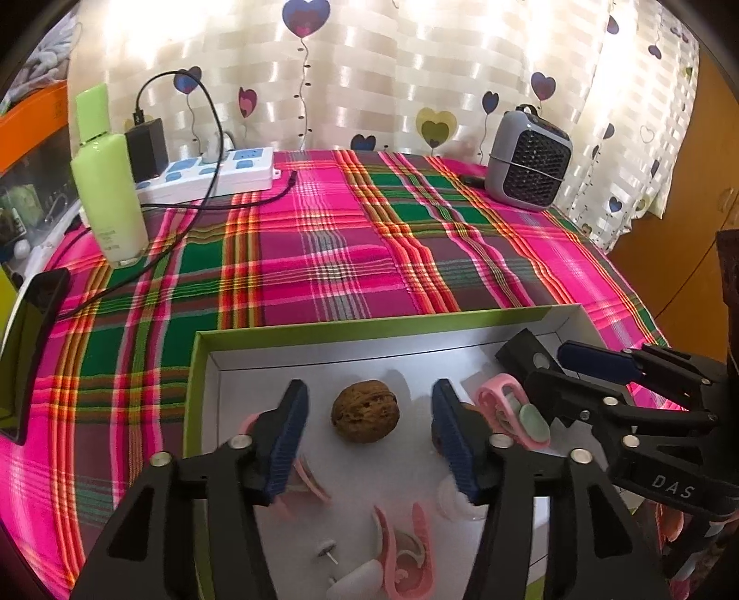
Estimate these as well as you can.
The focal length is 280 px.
In this image, the depth of the point at x=345, y=444 is roughly 12.4 centimetres.
In this image, the depth of the point at x=560, y=352 is roughly 15.2 centimetres.
In this image, the depth of the grey heater at x=529, y=159 is roughly 27.5 centimetres.
In this image, the depth of the walnut at x=364, y=411 is roughly 11.4 centimetres.
In this image, the depth of the plaid cloth at x=323, y=240 is roughly 21.5 centimetres.
